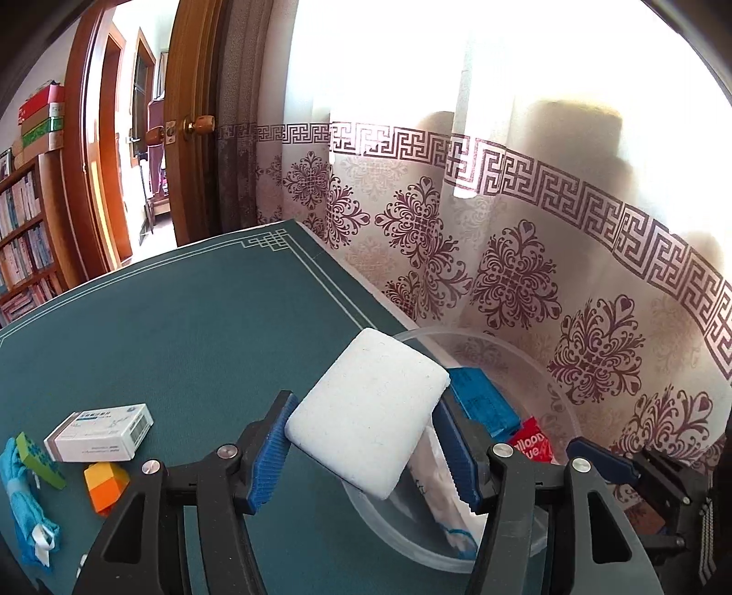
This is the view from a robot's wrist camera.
depth from camera for the point at (181,284)
I need it in mm. Reply in plain English.
327 mm, roughly.
Need depth of the point at (316,531) from the camera. I need it in mm. Reply in plain English.
About 154 mm.
What distance is the point at (502,475) from the camera at? I need it in mm. Reply in plain English.
66 mm from the camera.
How far into the scene is the point at (320,310), counting from the camera? I need it in mm. Reply in plain English.
Estimated at 326 mm.
